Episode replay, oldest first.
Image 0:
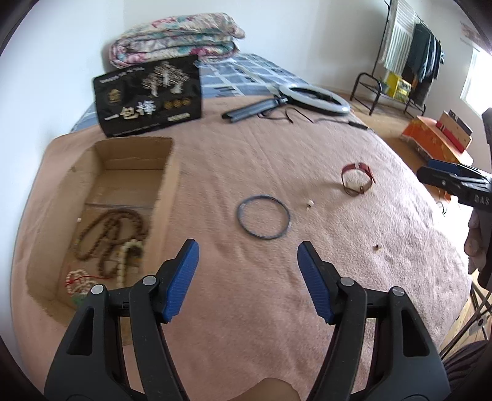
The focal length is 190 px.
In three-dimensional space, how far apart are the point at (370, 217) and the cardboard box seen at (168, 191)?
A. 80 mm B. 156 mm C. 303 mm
C
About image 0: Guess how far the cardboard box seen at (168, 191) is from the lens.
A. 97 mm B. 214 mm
B
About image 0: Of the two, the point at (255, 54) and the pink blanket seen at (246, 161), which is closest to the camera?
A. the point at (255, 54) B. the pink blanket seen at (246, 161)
B
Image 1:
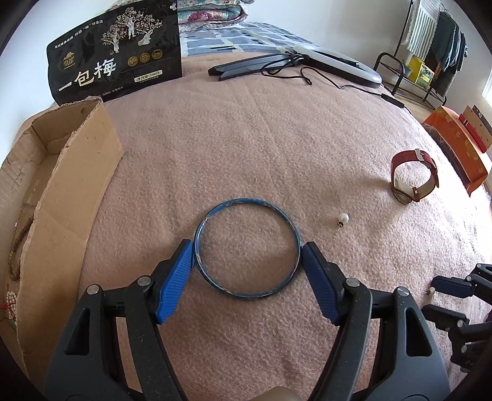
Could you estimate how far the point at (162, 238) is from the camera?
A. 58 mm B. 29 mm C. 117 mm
C
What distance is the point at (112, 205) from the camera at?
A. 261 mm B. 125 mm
B
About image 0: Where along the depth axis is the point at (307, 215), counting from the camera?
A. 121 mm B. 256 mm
B
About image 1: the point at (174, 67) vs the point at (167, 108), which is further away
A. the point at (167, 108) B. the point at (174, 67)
B
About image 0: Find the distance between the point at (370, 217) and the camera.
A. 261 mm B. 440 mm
A
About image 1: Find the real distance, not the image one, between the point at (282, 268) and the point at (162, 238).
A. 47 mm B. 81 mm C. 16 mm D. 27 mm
B
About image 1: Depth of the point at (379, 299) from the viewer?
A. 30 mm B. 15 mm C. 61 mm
C
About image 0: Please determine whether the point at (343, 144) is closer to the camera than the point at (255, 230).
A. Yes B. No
B
